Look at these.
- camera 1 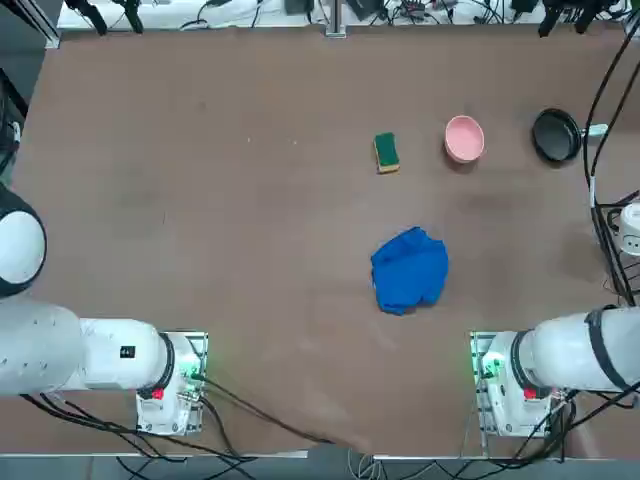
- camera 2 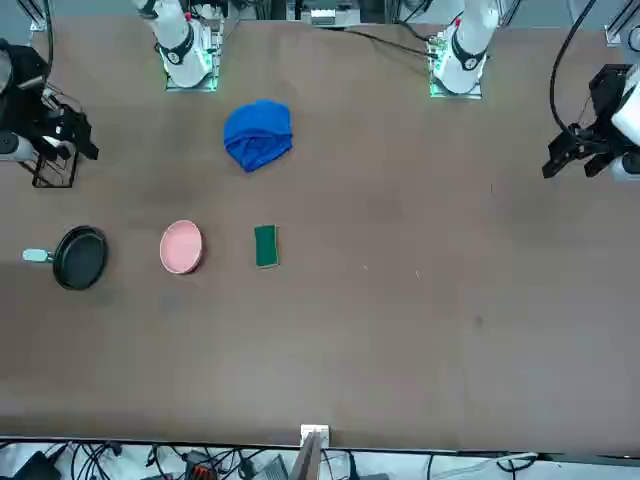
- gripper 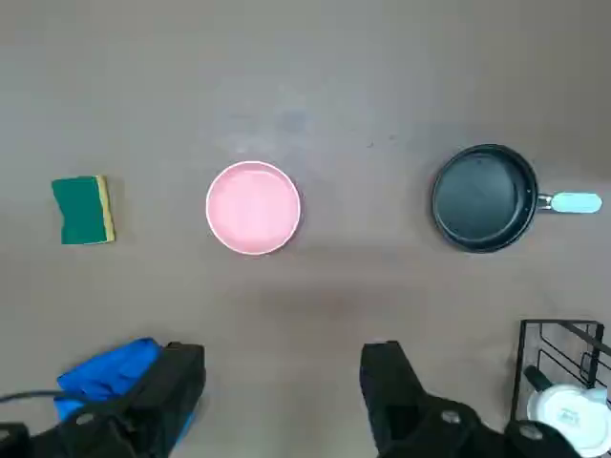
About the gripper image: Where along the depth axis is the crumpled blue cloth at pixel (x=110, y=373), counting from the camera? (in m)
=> around 0.603 m
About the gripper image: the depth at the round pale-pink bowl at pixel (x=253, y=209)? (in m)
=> around 0.559 m
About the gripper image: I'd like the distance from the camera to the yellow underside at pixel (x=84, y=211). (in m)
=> around 0.558 m
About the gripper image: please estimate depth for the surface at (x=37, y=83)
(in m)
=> around 0.546 m
